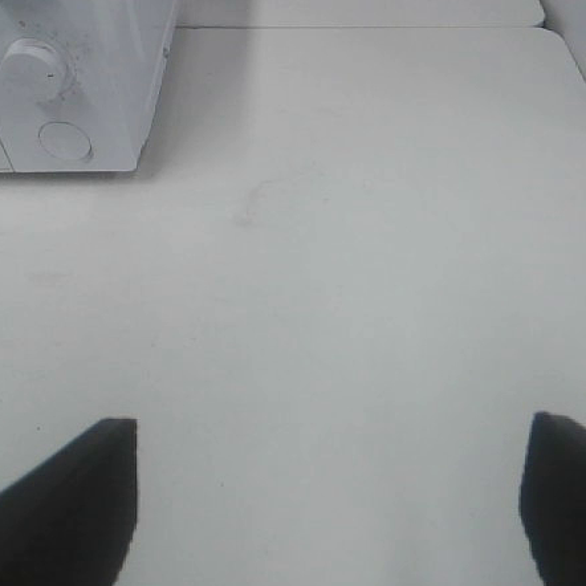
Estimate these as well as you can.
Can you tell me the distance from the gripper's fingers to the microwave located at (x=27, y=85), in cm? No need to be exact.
40 centimeters
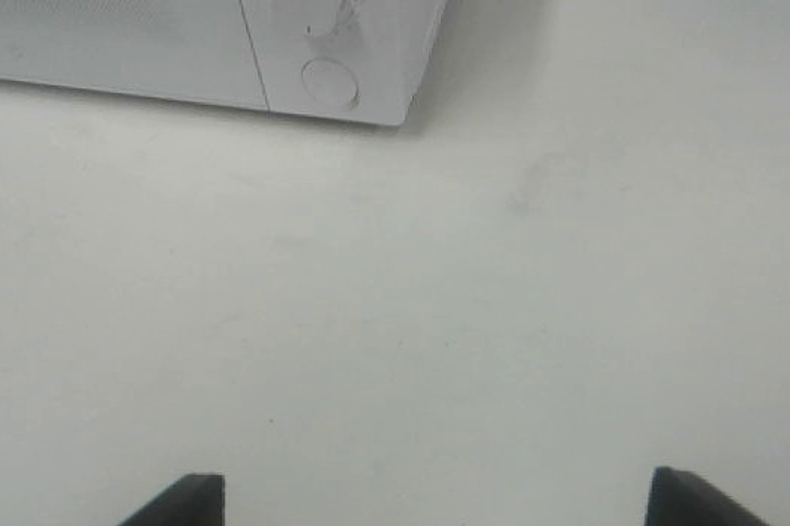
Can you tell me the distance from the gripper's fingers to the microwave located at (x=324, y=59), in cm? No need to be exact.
39 centimeters
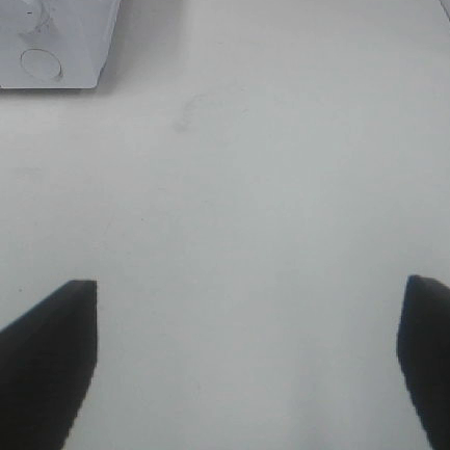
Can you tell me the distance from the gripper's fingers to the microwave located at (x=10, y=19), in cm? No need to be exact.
40 centimeters
